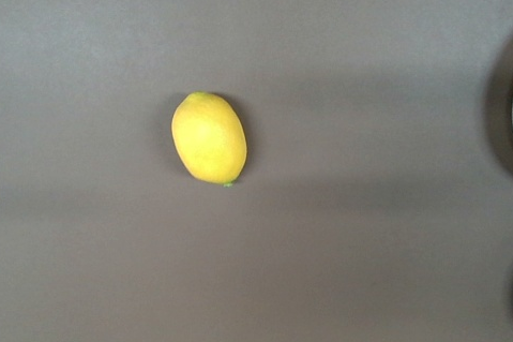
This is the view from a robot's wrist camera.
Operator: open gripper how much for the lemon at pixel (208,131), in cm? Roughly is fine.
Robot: 6 centimetres
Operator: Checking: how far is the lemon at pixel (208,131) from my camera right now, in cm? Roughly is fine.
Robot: 35 centimetres
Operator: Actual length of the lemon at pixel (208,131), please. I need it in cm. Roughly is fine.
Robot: 9 centimetres
